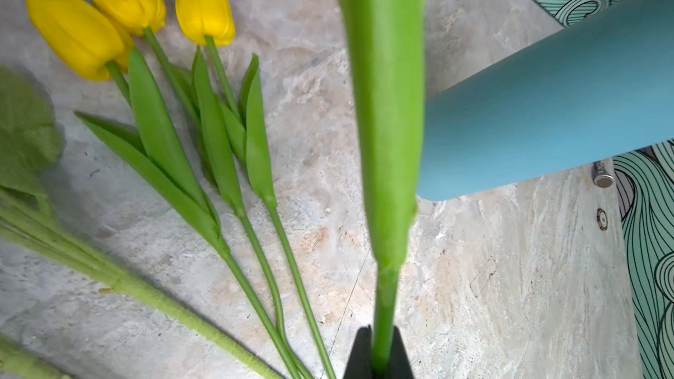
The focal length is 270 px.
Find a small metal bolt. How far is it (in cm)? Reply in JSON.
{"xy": [604, 180], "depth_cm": 53.5}
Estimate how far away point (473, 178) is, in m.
0.234
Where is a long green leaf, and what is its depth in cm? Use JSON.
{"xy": [115, 136], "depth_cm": 16.5}
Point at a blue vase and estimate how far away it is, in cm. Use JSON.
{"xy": [639, 76], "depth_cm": 13.4}
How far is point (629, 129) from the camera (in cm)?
14.8
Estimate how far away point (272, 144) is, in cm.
22.6
